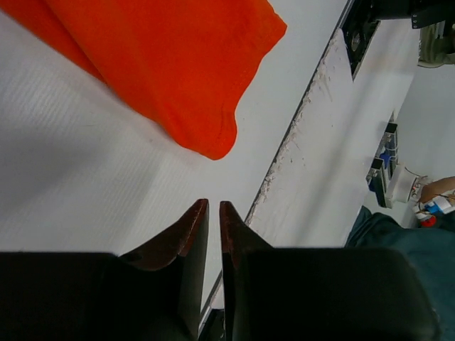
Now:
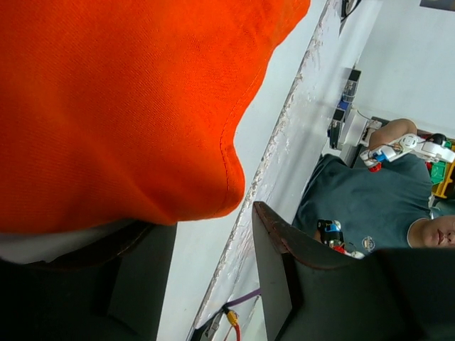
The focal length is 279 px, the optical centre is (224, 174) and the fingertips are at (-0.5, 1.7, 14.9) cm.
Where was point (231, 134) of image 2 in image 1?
[232, 105]
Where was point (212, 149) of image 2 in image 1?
[214, 106]
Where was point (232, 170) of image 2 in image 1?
[228, 126]
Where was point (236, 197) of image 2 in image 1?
[226, 143]
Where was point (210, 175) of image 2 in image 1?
[209, 120]
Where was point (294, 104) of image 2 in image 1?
[305, 121]
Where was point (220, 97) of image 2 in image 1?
[220, 74]
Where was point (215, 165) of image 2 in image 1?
[214, 115]
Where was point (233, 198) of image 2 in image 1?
[224, 143]
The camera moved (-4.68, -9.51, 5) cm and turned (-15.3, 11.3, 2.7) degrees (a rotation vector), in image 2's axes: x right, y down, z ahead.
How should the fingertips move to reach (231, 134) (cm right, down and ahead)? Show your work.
In image 1: (232, 105)
Lens distortion: small
Corrected for the turn = (232, 105) rotated by (15.3, -11.3, -2.7) degrees = (168, 17)
Shift in y = 17 − 134 = -117 px
Pixels from centre = 17 − 174 = -157 px
Depth = (focal length × move down − pixels from centre × move ahead) / shift = (279 × (-9.51) − (-157) × 5) / (-117) = (-2653.29 − (-785)) / (-117) = -1868.29 / (-117) = 16.0 cm
Right of the camera = (x − centre x) × depth / focal length = (231 − 224) × 16.0 / 279 = 0.4 cm
Down from the camera = (y − centre y) × depth / focal length = (134 − 174) × 16.0 / 279 = -2.3 cm
From the fingertips = (right, down, depth) − fingertips = (0.4, -2.3, 16.0) − (-0.5, 1.7, 14.9) = (0.9, -4.0, 1.1) cm
Is that point where the fingertips would close? no
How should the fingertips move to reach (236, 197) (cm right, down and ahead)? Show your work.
In image 1: (226, 143)
Lens distortion: small
Corrected for the turn = (226, 143) rotated by (15.3, -11.3, -2.7) degrees = (165, 63)
Shift in y = 63 − 197 = -134 px
Pixels from centre = 63 − 174 = -111 px
Depth = (focal length × move down − pixels from centre × move ahead) / shift = (279 × (-9.51) − (-111) × 5) / (-134) = (-2653.29 − (-555)) / (-134) = -2098.29 / (-134) = 15.7 cm
Right of the camera = (x − centre x) × depth / focal length = (236 − 224) × 15.7 / 279 = 0.7 cm
Down from the camera = (y − centre y) × depth / focal length = (197 − 174) × 15.7 / 279 = 1.3 cm
From the fingertips = (right, down, depth) − fingertips = (0.7, 1.3, 15.7) − (-0.5, 1.7, 14.9) = (1.2, -0.4, 0.8) cm
Is that point where the fingertips would close? maybe
